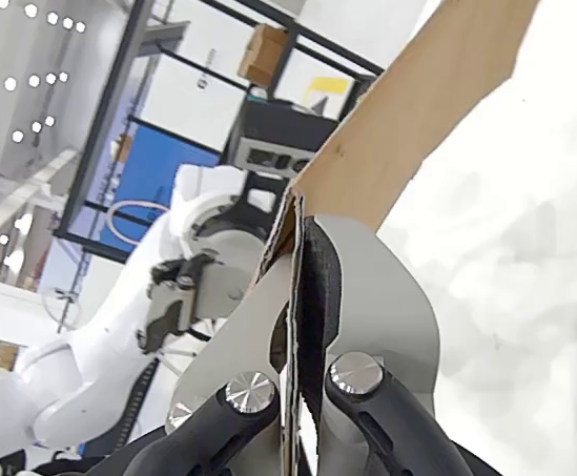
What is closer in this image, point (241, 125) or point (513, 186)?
point (241, 125)

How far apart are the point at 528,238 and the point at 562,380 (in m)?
0.108

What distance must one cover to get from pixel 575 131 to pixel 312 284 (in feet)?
1.014

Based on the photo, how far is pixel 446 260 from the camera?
1.443ft

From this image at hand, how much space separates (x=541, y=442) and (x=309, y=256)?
0.249 m

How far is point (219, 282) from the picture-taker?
317mm

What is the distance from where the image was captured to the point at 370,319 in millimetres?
96

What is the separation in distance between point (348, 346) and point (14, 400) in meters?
0.549

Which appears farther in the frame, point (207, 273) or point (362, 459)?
point (207, 273)

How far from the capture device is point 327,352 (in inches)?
3.61

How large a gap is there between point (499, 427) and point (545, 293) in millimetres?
93

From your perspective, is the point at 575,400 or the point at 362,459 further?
the point at 575,400

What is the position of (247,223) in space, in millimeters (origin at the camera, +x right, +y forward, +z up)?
(-33, 373, 11)

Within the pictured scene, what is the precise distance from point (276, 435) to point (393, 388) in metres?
0.021

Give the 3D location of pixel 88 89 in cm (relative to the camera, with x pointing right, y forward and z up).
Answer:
(-220.4, 561.8, 160.8)

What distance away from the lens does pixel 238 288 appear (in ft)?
1.054

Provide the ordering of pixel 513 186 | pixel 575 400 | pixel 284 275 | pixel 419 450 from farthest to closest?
pixel 513 186 → pixel 575 400 → pixel 284 275 → pixel 419 450

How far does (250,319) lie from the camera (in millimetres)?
105

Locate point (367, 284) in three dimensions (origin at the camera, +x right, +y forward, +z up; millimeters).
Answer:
(15, 102, -9)

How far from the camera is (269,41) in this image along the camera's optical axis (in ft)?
4.625

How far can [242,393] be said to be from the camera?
0.274ft

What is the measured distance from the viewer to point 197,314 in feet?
1.041

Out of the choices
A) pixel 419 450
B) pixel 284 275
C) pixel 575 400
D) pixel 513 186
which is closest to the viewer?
pixel 419 450
